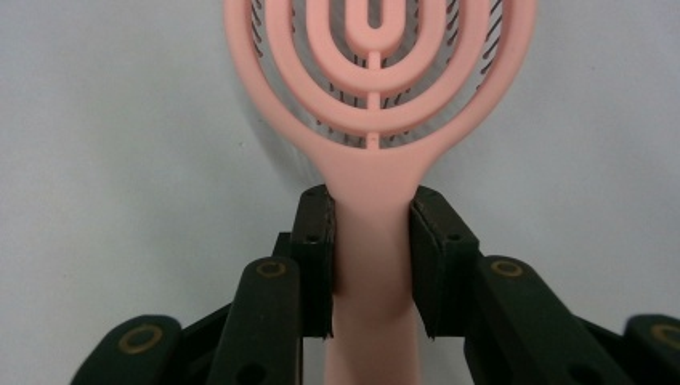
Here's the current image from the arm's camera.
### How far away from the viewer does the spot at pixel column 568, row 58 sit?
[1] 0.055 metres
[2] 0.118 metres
2

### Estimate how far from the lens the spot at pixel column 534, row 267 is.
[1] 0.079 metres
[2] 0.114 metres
2

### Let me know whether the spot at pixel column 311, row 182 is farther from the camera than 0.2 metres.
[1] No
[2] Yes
1

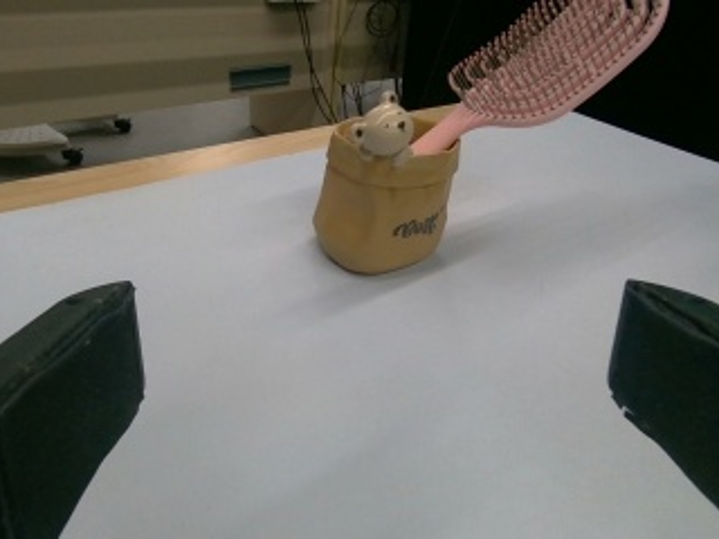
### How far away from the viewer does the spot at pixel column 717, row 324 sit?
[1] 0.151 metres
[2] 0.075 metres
2

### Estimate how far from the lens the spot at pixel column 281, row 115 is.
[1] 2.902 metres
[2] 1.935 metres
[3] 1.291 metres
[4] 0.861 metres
2

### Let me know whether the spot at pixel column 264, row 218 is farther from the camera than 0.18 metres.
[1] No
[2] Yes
2

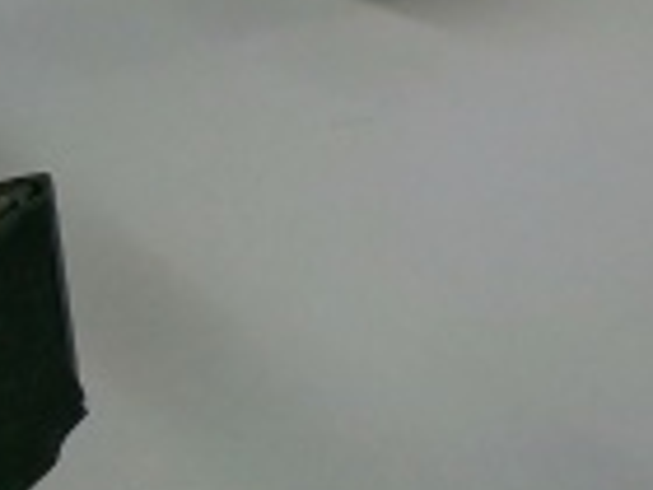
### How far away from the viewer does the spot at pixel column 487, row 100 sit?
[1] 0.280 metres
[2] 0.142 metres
1

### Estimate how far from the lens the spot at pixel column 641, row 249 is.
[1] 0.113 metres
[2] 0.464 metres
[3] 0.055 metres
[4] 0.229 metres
4

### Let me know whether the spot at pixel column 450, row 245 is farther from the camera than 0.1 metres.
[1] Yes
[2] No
1

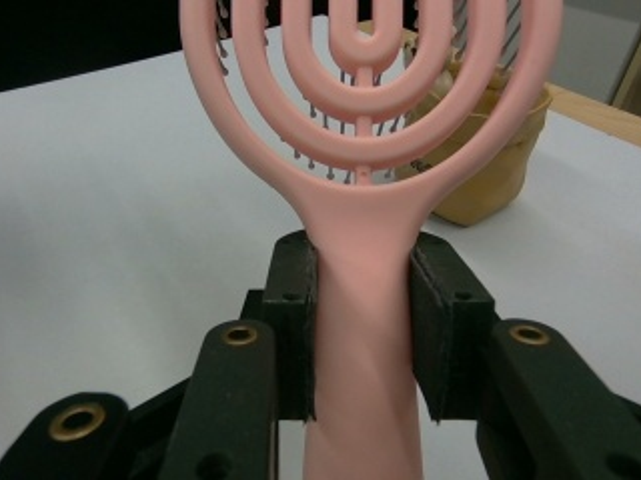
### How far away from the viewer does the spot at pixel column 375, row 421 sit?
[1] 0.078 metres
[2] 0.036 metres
1

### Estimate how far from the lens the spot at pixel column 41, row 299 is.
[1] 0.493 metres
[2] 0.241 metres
2

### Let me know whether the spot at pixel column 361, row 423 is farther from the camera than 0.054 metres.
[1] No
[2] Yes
2

